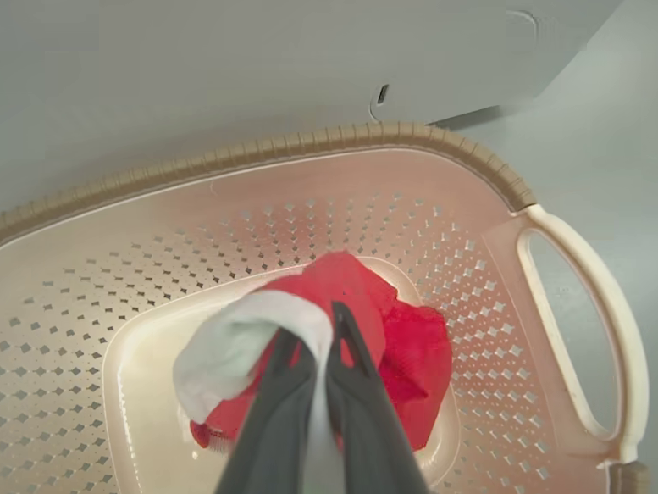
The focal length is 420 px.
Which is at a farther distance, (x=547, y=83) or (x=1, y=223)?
(x=547, y=83)

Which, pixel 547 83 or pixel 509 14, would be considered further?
pixel 547 83

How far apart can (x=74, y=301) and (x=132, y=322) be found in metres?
0.050

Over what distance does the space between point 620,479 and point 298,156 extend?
172mm

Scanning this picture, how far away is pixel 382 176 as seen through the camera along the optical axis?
18.7cm

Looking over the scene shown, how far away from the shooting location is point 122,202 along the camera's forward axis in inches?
6.59

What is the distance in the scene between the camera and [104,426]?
24.8 centimetres

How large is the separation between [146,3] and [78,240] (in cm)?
10.5

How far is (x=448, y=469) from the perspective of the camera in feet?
0.809

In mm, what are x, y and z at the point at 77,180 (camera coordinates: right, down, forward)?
(-135, -35, 213)

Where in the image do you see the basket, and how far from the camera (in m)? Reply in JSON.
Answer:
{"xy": [249, 155], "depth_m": 0.169}

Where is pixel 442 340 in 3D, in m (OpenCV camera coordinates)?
(0.062, 0.052, 0.228)

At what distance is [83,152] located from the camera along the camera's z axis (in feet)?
0.636

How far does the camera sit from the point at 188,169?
0.167 metres

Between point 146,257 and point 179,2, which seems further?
point 146,257

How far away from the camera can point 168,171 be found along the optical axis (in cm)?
16.6

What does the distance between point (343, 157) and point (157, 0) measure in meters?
0.088

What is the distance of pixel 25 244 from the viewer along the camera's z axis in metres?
0.165
